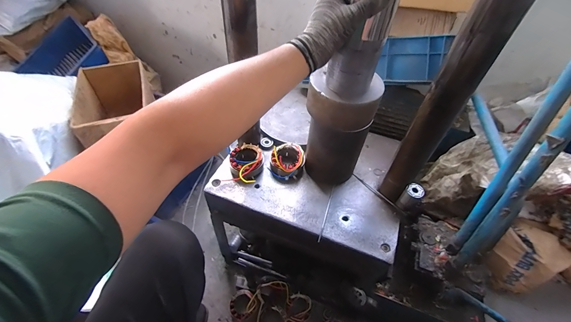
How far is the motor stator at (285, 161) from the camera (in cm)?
70.4
